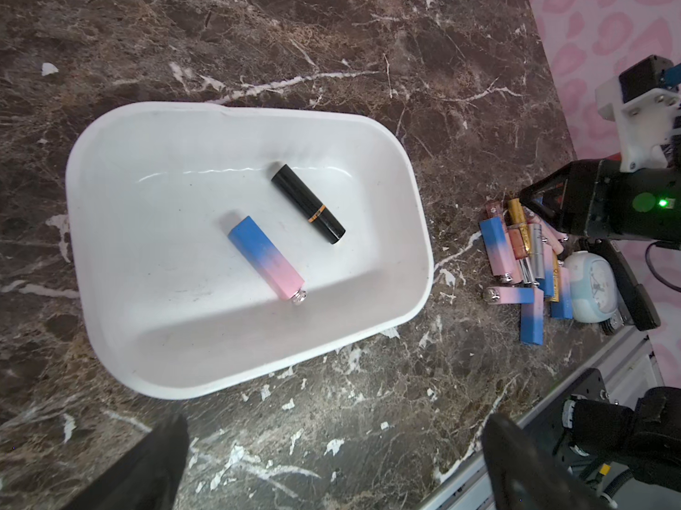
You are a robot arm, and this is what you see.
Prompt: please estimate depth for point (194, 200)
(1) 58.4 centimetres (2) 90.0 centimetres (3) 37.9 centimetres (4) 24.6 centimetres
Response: 4

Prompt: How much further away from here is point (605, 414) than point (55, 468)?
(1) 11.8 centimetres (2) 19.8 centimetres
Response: 2

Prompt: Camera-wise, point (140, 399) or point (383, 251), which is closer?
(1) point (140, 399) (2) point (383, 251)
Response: 1

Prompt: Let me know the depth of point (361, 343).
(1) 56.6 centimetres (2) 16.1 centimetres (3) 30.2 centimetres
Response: 3

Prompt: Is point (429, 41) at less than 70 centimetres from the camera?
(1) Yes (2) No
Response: 1

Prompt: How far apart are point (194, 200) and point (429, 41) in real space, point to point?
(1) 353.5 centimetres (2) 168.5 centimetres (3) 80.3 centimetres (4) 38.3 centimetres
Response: 4

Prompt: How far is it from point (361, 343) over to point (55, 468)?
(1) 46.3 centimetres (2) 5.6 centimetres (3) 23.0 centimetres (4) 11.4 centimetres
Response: 3

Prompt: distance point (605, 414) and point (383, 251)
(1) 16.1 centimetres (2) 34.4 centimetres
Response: 2

